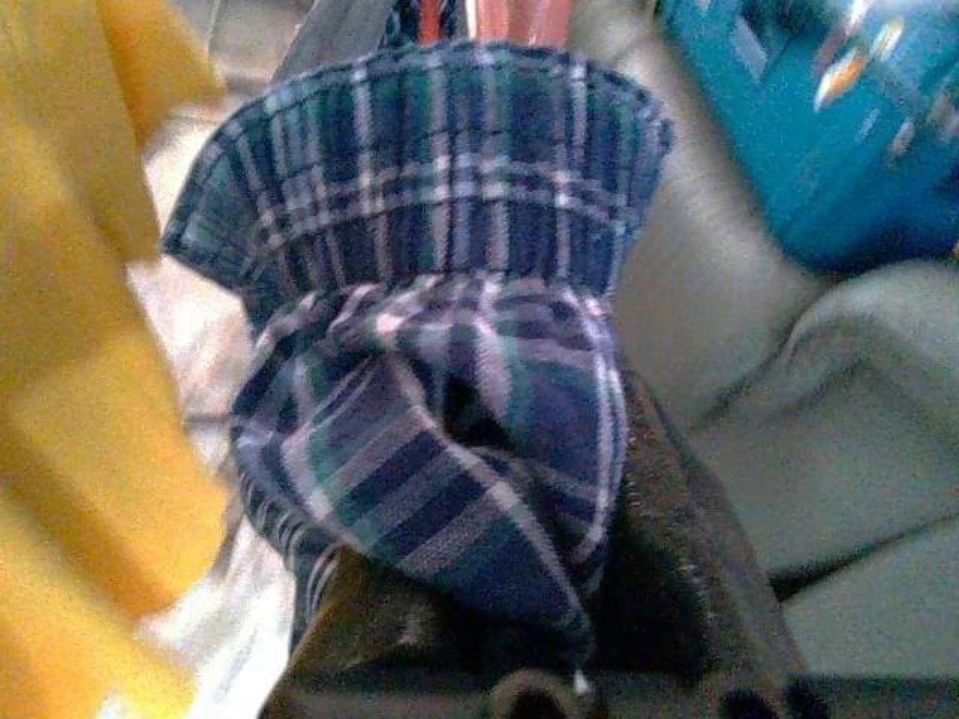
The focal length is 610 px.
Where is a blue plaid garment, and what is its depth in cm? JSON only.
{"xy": [417, 216], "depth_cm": 6.9}
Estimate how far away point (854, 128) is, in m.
0.557
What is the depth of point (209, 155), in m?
0.075
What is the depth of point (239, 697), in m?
0.698
